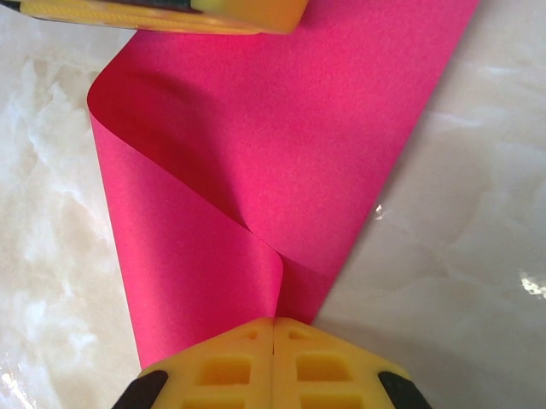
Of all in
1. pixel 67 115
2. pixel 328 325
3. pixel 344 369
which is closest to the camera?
pixel 344 369

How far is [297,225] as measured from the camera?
9.0 centimetres

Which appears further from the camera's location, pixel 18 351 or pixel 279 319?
pixel 18 351

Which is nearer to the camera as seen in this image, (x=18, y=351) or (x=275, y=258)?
(x=275, y=258)

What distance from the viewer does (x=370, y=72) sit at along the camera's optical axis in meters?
0.083

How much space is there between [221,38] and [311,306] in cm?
8.3

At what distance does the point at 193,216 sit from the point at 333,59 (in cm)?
6.0

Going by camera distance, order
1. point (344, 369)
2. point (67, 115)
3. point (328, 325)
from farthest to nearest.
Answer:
point (67, 115) > point (328, 325) > point (344, 369)

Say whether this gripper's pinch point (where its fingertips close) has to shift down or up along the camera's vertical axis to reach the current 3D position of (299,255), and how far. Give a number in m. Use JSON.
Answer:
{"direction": "up", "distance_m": 0.023}

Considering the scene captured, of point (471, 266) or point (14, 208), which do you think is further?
point (14, 208)

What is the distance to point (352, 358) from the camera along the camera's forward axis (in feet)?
0.222

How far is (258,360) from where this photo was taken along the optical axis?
6.7 cm

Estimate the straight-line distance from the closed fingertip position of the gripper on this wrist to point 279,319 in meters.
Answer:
0.008

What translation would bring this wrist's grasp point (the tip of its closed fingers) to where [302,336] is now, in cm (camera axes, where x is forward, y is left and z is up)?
(-1.4, -0.6, 0.5)

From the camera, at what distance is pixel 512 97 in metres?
0.073

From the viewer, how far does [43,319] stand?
0.138 m

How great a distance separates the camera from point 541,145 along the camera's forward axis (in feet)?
0.232

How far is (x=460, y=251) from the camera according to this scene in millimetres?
77

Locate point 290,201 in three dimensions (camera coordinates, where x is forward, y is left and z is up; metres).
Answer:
(0.091, -0.005, 0.002)

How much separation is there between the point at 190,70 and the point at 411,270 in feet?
0.286

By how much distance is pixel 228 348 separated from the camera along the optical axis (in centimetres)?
7.2

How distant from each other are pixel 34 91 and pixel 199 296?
4.57 inches

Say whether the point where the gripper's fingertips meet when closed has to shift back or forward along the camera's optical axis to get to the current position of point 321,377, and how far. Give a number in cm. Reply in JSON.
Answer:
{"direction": "back", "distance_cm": 2.2}

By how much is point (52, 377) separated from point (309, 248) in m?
0.124

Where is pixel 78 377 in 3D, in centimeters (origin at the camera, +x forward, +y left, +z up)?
(12.9, 7.5, -6.6)

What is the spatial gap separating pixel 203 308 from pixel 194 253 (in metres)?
0.017

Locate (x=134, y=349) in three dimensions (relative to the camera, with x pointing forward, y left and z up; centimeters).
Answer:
(11.8, 4.9, -5.0)
